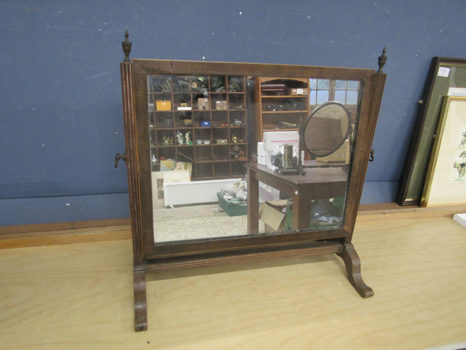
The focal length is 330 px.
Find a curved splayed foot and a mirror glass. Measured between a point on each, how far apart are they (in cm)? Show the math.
Curved splayed foot: pixel (139, 301), depth ≈ 64.9 cm
Mirror glass: pixel (243, 142), depth ≈ 66.2 cm
Offset across the image ≈ 36.8 cm
Depth offset = 66.2 - 64.9 = 1.3 cm
Total distance = √(offset across the image² + depth offset²) = √(36.8² + 1.3²) = 36.8 cm
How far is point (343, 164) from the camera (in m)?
0.72
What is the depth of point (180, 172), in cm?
65.7
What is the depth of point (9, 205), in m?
0.86
